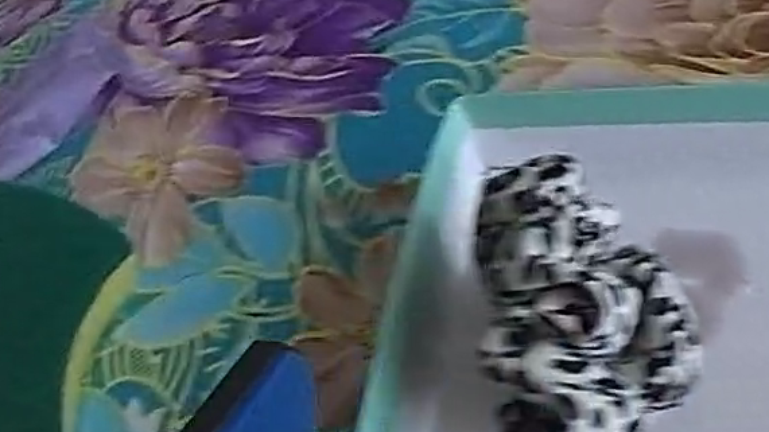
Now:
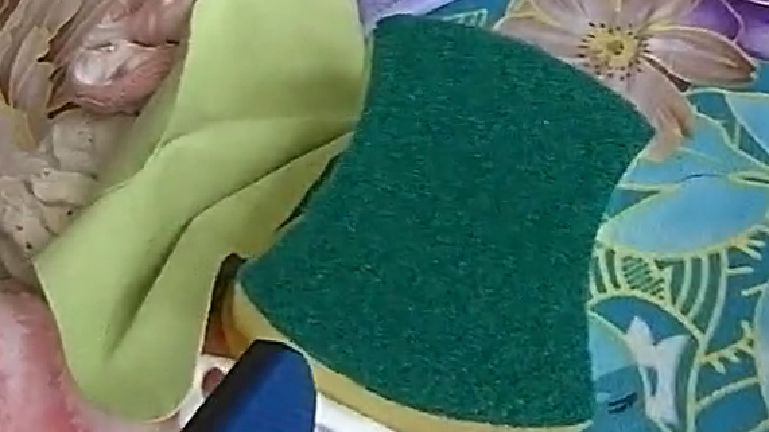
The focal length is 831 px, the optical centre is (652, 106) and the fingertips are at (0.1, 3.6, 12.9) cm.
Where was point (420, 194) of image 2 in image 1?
out of view
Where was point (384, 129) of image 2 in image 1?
out of view
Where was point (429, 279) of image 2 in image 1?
out of view
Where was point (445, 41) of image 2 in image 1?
out of view
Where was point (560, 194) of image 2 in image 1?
[44, 304]
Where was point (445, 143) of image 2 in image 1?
out of view
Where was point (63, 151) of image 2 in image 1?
out of view
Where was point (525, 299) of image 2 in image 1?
[16, 386]
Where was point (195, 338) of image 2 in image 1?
out of view
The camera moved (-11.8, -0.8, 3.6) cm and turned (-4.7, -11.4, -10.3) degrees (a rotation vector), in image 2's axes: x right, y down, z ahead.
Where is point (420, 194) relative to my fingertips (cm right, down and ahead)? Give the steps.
Match in image 1: out of view, so can't triangulate
Depth by eye ≈ 17.0 cm
Right of the camera ≈ -4.9 cm
Down from the camera ≈ 1.9 cm
From the fingertips = (right, down, depth) - fingertips = (-4.9, 1.9, 17.0) - (0.1, 3.6, 12.9) = (-5.0, -1.7, 4.1) cm
Is that point where the fingertips would close? no
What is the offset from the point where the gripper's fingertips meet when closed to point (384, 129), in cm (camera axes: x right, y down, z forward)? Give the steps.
Match in image 1: out of view, so can't triangulate
Depth by eye ≈ 17.6 cm
Right of the camera ≈ -5.9 cm
Down from the camera ≈ 0.5 cm
From the fingertips = (right, down, depth) - fingertips = (-5.9, 0.5, 17.6) - (0.1, 3.6, 12.9) = (-6.0, -3.1, 4.7) cm
Is that point where the fingertips would close? no
